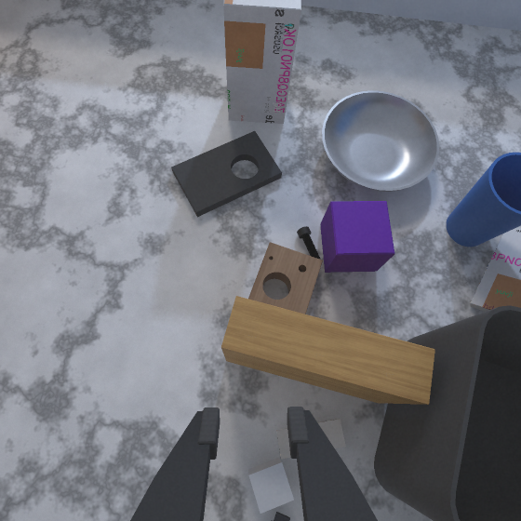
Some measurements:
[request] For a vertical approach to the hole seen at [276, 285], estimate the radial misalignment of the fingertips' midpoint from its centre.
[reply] roughly 12.6 cm
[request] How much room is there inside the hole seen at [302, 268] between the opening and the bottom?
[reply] roughly 1.6 cm
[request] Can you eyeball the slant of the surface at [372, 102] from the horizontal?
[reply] roughly 55°
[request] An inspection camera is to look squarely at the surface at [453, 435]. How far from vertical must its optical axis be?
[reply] roughly 90°
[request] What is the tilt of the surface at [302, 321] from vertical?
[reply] roughly 90°
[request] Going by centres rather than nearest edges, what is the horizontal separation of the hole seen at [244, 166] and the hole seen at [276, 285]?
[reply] roughly 16.0 cm
